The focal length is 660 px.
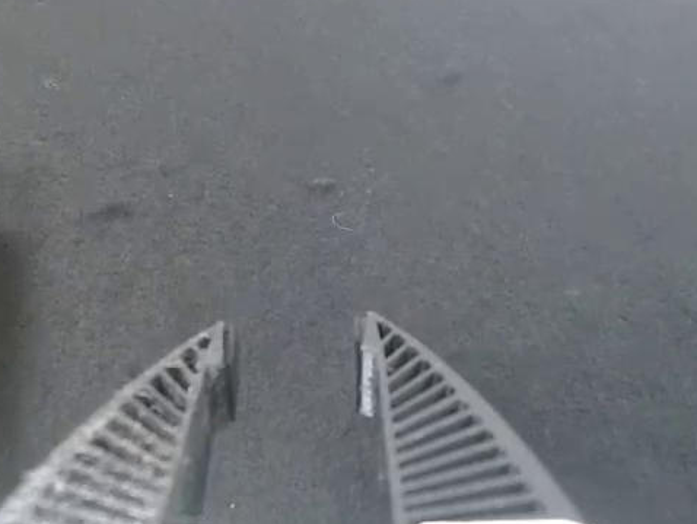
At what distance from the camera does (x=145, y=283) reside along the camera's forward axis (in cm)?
23.6

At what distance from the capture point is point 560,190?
29.6cm

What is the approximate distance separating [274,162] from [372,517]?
0.150m

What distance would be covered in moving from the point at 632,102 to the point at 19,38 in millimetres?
302

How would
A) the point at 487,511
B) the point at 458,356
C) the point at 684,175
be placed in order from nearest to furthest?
the point at 487,511 → the point at 458,356 → the point at 684,175

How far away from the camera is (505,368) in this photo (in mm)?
237

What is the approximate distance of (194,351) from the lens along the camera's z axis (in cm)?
12.1

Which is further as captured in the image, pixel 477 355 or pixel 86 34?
pixel 86 34

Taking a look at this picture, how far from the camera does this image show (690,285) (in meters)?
0.271

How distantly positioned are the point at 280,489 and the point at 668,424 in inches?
5.19

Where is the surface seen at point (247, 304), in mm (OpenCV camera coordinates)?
(-37, 15, 237)

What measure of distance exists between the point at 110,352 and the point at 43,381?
2.2 centimetres

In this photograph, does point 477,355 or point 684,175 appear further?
point 684,175

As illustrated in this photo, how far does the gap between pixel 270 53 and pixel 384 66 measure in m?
0.057

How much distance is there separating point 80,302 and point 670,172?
0.848ft

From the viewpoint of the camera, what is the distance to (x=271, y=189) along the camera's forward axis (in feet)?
0.897

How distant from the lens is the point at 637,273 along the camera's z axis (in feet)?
0.891

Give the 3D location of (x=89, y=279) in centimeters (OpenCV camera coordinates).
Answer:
(-9.3, 0.6, 23.3)

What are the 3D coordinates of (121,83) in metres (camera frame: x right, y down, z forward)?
(-0.105, -0.083, 0.300)

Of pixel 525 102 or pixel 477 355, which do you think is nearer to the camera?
pixel 477 355

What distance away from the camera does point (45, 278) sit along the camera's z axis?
0.756 feet

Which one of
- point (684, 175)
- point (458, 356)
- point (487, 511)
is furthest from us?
point (684, 175)

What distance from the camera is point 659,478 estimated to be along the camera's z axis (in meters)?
0.220
